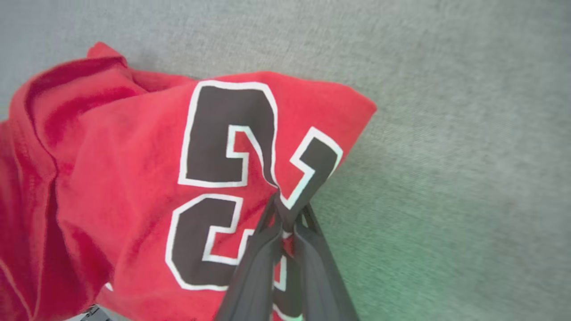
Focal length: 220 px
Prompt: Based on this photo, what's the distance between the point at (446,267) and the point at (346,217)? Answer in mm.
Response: 50

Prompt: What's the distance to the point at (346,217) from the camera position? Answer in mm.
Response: 114

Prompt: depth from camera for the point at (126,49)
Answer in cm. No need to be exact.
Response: 17

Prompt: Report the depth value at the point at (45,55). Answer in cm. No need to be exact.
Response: 21

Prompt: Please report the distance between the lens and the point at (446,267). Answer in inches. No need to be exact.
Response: 4

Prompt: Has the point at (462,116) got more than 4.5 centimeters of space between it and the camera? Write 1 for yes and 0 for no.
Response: 1

